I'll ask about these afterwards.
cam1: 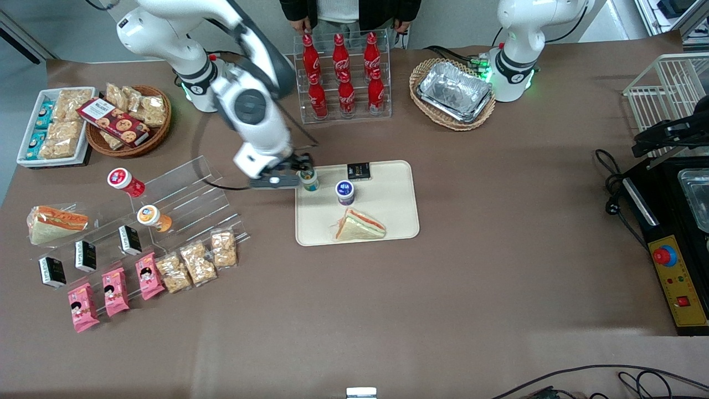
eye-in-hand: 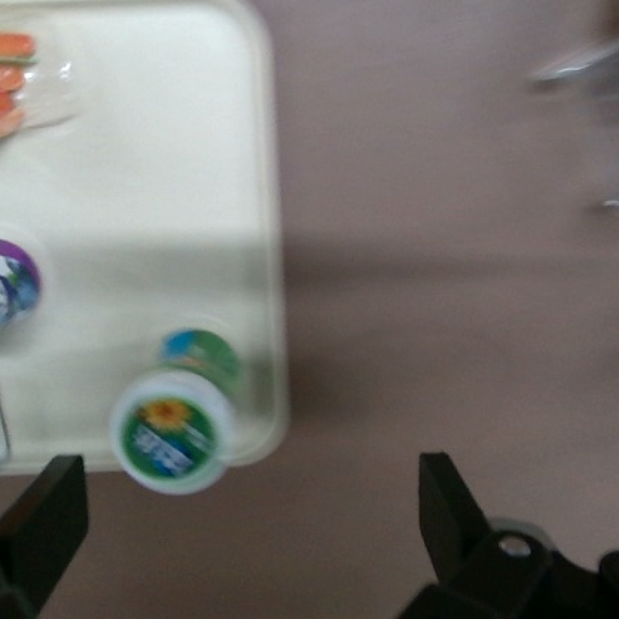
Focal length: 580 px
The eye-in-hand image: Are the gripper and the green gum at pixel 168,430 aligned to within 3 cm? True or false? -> false
